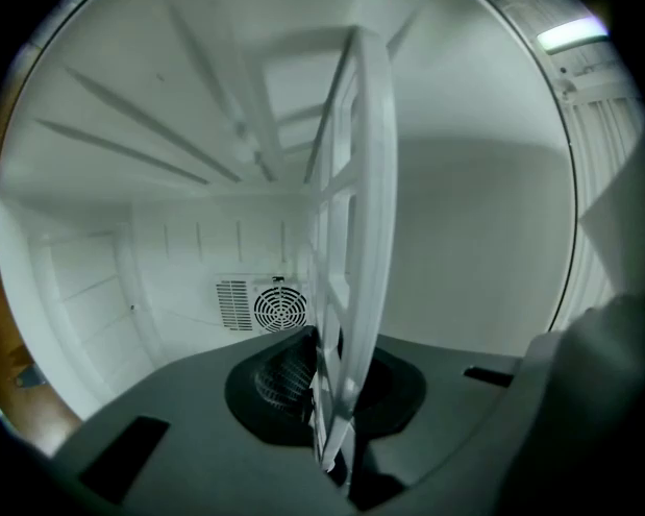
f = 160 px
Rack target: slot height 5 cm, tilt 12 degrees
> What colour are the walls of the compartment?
White
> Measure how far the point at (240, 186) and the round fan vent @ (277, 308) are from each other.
About 17.4 centimeters apart.
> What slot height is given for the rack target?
5 cm
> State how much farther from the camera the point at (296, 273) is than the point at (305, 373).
I'd say 12.5 centimeters.
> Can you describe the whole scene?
A wide, curved view looks into a white compartment with ridges along one wall and a slotted vent beside a round one at the back. A white rack with openings stands upright in the middle, held by dark gripper parts attached to a grey body. A brown surface shows at the left edge, and a bright light is at the top right.
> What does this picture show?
A gripper holds a white grid-like rack upright inside a white compartment that has a vent on its back wall.
